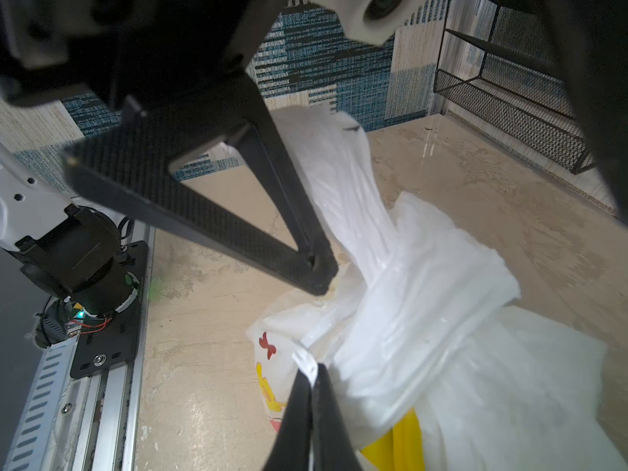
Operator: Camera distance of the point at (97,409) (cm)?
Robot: 30.1 cm.
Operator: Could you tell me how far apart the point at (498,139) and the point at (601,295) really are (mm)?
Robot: About 368 mm, straight-line.
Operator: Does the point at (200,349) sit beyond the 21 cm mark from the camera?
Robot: yes
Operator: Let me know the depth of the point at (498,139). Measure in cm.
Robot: I'd say 59.1 cm.
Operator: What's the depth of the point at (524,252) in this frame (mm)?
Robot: 396 mm from the camera.
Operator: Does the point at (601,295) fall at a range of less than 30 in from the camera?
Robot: yes
